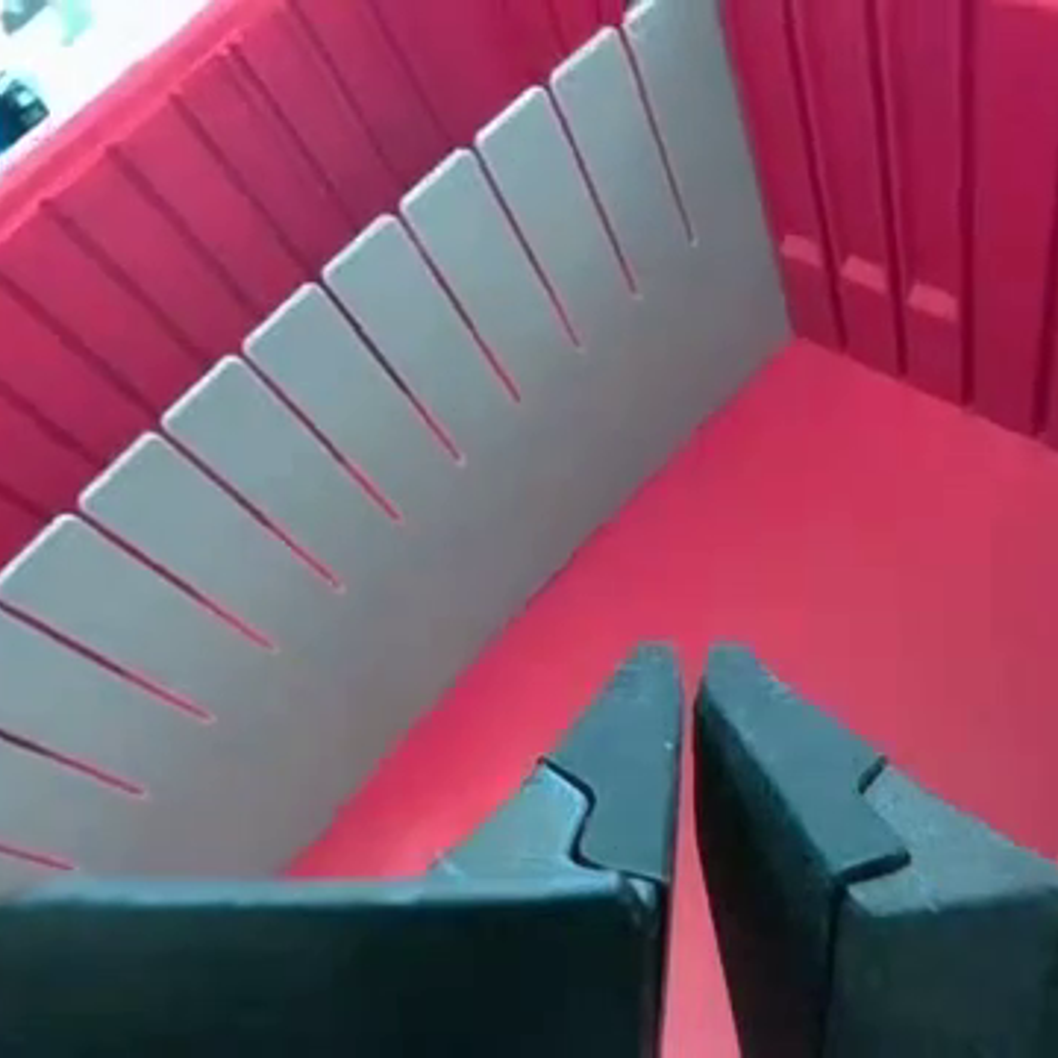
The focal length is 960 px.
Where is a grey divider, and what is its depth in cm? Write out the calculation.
Pixel: (224, 680)
Edge pixels: (10, 848), (743, 135)
Size in the image = √((743 − 10)² + (848 − 135)²) = 1023 px
Real size ≈ 35.2 cm
Depth = focal length × real size ÷ size in the image = 960 × 35.2 ÷ 1023 = 33.0 cm
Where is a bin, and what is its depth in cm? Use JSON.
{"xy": [930, 348], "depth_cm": 39.1}
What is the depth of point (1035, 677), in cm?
34.5
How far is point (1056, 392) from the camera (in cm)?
35.6
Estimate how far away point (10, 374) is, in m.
0.369
